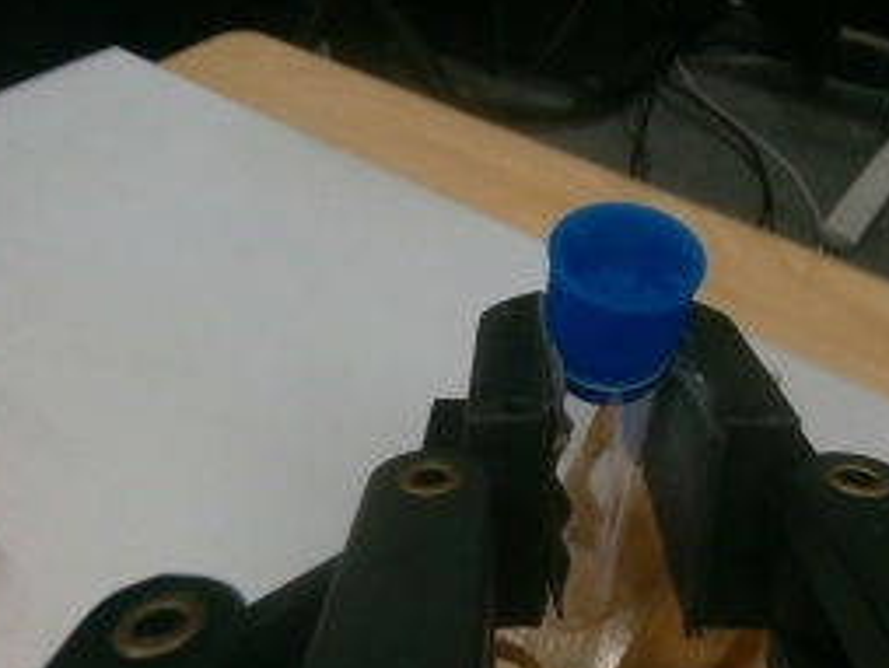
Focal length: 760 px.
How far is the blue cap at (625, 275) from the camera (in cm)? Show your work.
True size ≈ 2.2 cm
Edges: (614, 398), (633, 203)
Size in pixels = √((633 − 614)² + (398 − 203)²) = 196 px
Depth = focal length × true size / size in pixels = 760 × 2.2 / 196 = 8.5 cm
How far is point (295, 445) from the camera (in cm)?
27.7
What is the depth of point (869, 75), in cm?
180.6
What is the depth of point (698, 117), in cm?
167.2
